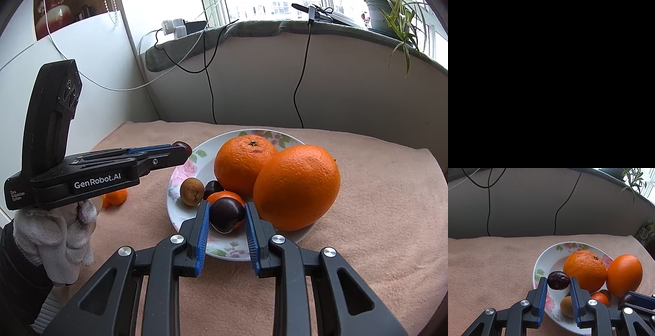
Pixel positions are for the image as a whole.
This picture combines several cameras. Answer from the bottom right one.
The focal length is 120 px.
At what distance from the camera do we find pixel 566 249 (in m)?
0.228

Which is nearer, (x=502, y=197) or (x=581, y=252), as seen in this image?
(x=581, y=252)

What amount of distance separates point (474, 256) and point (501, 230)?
206 millimetres

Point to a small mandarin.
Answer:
(600, 298)

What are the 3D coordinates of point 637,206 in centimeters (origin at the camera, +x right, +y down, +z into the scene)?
(49.0, -26.2, 49.9)

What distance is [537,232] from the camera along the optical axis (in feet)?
1.430

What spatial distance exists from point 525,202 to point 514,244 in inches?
6.61

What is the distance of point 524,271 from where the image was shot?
0.660ft

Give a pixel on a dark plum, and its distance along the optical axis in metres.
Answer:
(558, 280), 0.116 metres

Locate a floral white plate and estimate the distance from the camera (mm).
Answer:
[541,262], 189 mm

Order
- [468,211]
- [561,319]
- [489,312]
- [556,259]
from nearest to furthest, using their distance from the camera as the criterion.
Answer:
[489,312]
[561,319]
[556,259]
[468,211]

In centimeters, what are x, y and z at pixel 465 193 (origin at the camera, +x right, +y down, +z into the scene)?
(-26.0, -17.2, 24.6)

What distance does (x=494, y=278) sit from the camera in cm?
17.6

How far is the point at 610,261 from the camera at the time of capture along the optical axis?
228mm

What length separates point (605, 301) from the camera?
142mm

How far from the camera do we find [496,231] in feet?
1.227

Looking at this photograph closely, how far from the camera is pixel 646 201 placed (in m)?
0.486

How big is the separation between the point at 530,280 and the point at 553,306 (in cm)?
6.3

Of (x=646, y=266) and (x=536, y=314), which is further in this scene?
(x=646, y=266)

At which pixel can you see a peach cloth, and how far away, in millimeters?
[475, 276], 167 millimeters

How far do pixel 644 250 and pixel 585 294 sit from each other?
44.6 centimetres
